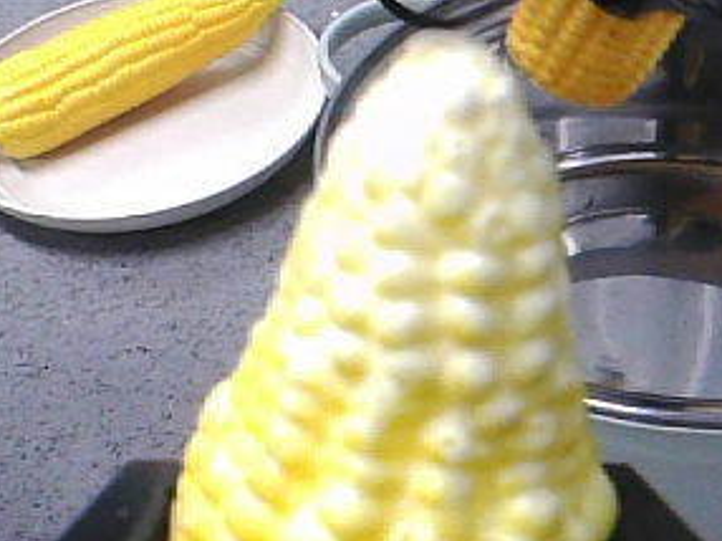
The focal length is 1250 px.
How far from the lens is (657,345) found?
0.483 m

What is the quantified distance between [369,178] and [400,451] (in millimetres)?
20

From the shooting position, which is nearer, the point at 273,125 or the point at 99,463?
the point at 99,463

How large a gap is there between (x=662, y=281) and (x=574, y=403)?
418 millimetres

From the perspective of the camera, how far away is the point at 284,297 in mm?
98

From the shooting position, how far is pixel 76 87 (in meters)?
0.626

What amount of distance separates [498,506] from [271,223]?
1.649 ft

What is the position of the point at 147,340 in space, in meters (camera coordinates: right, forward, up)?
(-0.091, 0.539, -0.030)

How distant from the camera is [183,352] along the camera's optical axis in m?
0.531

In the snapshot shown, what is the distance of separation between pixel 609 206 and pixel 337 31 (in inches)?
5.30

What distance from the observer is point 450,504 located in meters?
0.088

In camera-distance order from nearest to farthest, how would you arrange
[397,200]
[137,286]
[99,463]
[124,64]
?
1. [397,200]
2. [99,463]
3. [137,286]
4. [124,64]

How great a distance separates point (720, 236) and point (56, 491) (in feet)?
0.913

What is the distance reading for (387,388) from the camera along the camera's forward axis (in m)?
0.088

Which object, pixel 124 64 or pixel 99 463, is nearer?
pixel 99 463

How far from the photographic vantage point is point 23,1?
0.764m

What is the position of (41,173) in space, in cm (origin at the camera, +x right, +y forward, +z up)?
(-16.1, 63.4, 4.9)

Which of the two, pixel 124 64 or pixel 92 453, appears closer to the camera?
pixel 92 453

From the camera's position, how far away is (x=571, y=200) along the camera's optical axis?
1.671ft

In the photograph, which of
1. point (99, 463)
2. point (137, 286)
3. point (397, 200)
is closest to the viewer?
point (397, 200)

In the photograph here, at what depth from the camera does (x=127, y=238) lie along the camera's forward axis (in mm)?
590

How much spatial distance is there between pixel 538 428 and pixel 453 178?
1.9cm

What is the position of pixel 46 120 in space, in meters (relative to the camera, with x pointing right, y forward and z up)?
(-0.156, 0.625, 0.075)
